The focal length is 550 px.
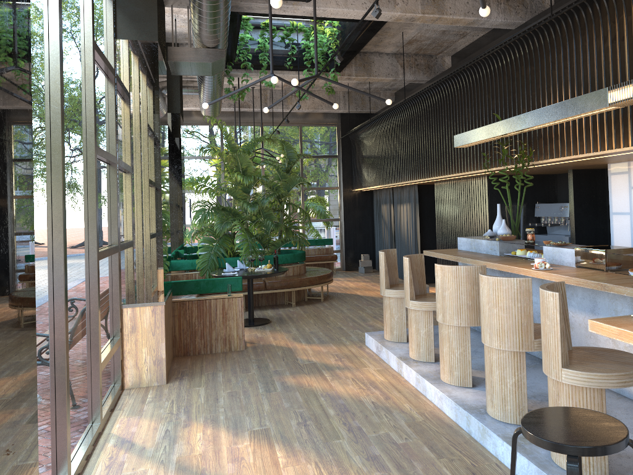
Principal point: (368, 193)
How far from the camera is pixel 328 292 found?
33.4 ft

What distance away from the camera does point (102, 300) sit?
15.1 feet

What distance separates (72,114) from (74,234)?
0.81 meters

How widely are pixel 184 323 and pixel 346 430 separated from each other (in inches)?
116

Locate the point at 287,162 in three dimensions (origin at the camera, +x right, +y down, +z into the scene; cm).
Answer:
(-151, -58, 1020)

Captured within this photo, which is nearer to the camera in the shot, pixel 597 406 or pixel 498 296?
pixel 597 406

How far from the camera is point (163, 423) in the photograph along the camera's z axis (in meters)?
4.22

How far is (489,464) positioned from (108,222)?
3.73 metres

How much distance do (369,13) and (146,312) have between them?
4.23 m

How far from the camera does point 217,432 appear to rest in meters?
4.02

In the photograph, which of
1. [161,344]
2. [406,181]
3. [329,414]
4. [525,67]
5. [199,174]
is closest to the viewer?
[329,414]

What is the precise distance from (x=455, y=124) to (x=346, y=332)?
11.1 feet

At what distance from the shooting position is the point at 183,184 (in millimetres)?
9435

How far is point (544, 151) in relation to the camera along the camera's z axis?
600cm

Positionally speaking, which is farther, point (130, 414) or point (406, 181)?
point (406, 181)

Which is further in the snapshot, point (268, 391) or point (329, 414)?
point (268, 391)

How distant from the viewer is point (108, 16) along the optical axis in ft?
16.7

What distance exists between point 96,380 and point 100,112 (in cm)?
219

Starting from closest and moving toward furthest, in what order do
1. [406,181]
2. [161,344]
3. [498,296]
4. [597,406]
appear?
[597,406] < [498,296] < [161,344] < [406,181]

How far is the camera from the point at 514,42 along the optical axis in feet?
21.0

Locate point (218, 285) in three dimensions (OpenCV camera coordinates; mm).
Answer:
(-1738, 1062, 6349)

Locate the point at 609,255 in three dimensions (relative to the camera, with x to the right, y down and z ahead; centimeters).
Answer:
(184, 47, 420)

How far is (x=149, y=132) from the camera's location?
5.23 metres
